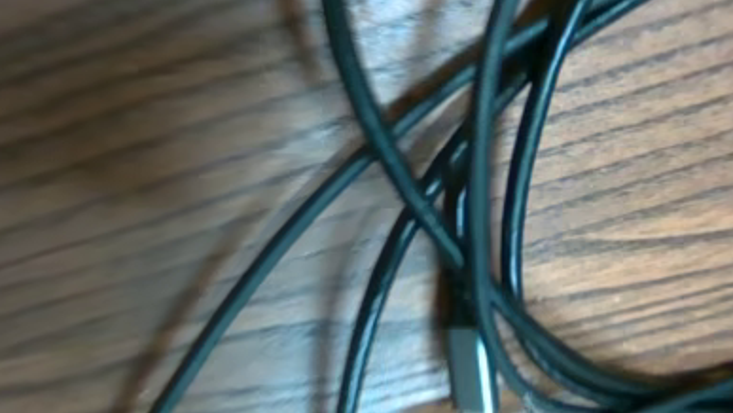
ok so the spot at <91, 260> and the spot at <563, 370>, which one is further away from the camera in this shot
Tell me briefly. The spot at <563, 370>, by depth.
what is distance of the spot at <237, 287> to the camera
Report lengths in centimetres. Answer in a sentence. It's about 13.2 centimeters away.
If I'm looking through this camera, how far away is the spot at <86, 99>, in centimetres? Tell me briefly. About 11.8 centimeters from the camera.
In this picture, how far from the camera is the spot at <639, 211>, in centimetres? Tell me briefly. Somewhere near 14.7 centimeters.
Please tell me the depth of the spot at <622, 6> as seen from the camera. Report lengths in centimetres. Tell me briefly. Maybe 12.9 centimeters.
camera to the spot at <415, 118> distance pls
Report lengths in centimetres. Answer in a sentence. It's roughly 12.8 centimeters from the lens.
